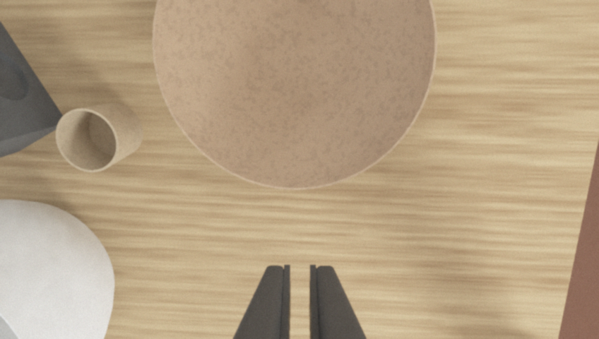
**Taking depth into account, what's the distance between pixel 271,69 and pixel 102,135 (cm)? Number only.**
16.6

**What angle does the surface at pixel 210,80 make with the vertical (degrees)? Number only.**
43

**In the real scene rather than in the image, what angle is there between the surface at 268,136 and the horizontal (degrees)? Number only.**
45

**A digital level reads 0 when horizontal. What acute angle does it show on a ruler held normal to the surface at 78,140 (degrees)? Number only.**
2

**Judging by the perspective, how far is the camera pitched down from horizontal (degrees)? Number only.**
73

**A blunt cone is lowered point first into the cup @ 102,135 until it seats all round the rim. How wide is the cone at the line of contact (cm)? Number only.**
4.9

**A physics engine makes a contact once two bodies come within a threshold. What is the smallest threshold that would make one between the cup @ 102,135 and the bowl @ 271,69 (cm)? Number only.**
6.3

